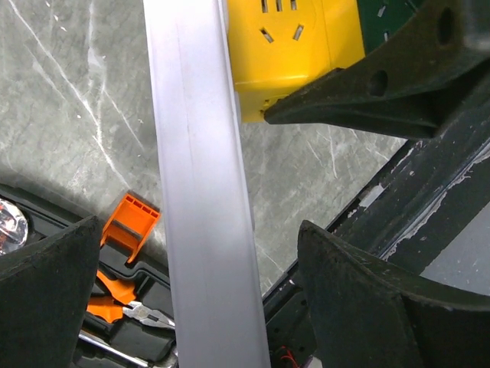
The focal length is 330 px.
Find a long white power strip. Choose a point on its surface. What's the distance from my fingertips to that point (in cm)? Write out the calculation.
Where the fingertips would meet: at (199, 225), depth ≈ 14.9 cm
Long white power strip: at (207, 218), depth ≈ 11.1 cm
Forward = object depth − fingertip depth = 11.1 − 14.9 = -3.8 cm
Right of the fingertips ≈ 0.4 cm
Down from the fingertips ≈ -0.6 cm
Distance = √(forward² + right² + down²) = √((-3.8)² + 0.4² + (-0.6)²) = 3.9 cm
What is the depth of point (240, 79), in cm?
14.0
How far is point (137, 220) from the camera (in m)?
0.292
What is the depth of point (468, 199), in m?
0.351
